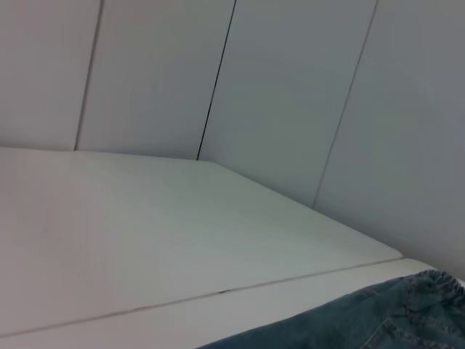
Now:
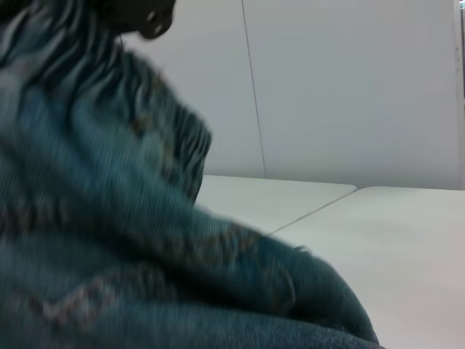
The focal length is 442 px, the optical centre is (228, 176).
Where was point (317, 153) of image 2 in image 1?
[373, 209]
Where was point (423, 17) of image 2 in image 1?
out of view
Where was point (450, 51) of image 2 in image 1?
out of view
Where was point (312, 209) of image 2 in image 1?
[368, 260]
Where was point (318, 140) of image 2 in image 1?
[379, 199]
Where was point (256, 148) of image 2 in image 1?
[316, 180]
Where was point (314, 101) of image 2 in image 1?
[392, 165]
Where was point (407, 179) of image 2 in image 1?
[448, 266]
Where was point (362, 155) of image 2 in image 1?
[415, 228]
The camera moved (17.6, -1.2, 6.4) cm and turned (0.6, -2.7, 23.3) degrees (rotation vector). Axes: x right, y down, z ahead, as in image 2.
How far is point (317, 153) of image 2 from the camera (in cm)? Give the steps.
Same point in image 1: (373, 209)
Lens distortion: small
With the camera's turn undone = (373, 209) rotated by (-0.6, 2.7, -23.3) degrees = (398, 149)
Disparity in x = 398 - 317 = 81 px
Pixels from centre = 398 - 228 = 170 px
Depth = (focal length * move right - pixels from centre * move ahead) / disparity = (442 * 17.6 - 170 * 6.4) / 81 = (7779.2 - 1088) / 81 = 6691.2 / 81 = 82.6 cm
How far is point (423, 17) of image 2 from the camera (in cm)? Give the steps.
Same point in image 1: out of view, so can't triangulate
Estimated depth ≈ 66.2 cm
